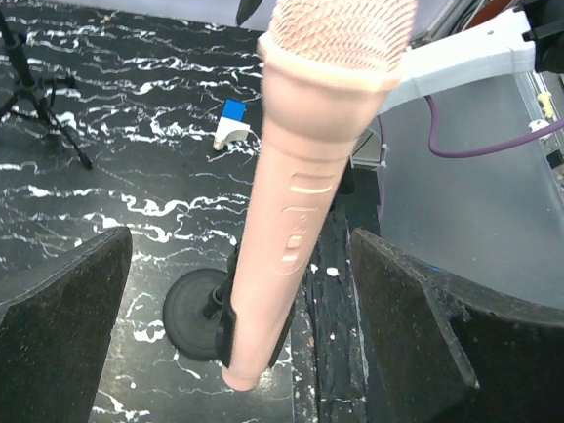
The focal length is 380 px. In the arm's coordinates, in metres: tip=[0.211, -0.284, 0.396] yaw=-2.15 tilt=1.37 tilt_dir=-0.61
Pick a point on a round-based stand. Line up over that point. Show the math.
Round-based stand: at (189, 324)
Where the gripper would land: (189, 346)
Error right in the picture: about -0.002 m
Error up in the picture: about 0.026 m
Picture right, in the arm's axes = (cos(yaw), sin(yaw)) = (cos(-2.15), sin(-2.15)) = (-0.547, -0.837)
Picture up, in the arm's axes = (-sin(yaw), cos(yaw)) = (0.837, -0.547)
Move = error right * picture right + error up * picture up = -0.002 * (-0.547, -0.837) + 0.026 * (0.837, -0.547) = (0.023, -0.013) m
Target = tip + move = (0.211, -0.284) + (0.023, -0.013) = (0.234, -0.297) m
Length of the move = sqrt(0.023^2 + (-0.013)^2) = 0.026 m
Lined up before moving (within 0.02 m)? 0.026 >= 0.02, so no
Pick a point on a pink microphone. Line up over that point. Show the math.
Pink microphone: at (335, 41)
Where the gripper would land: (189, 346)
Error right in the picture: about 0.017 m
Error up in the picture: about 0.038 m
Picture right, in the arm's axes = (cos(yaw), sin(yaw)) = (cos(-2.15), sin(-2.15)) = (-0.547, -0.837)
Picture up, in the arm's axes = (-sin(yaw), cos(yaw)) = (0.837, -0.547)
Move = error right * picture right + error up * picture up = 0.017 * (-0.547, -0.837) + 0.038 * (0.837, -0.547) = (0.023, -0.035) m
Target = tip + move = (0.211, -0.284) + (0.023, -0.035) = (0.234, -0.319) m
Length of the move = sqrt(0.023^2 + (-0.035)^2) = 0.042 m
Lined up before moving (within 0.02 m)? 0.042 >= 0.02, so no
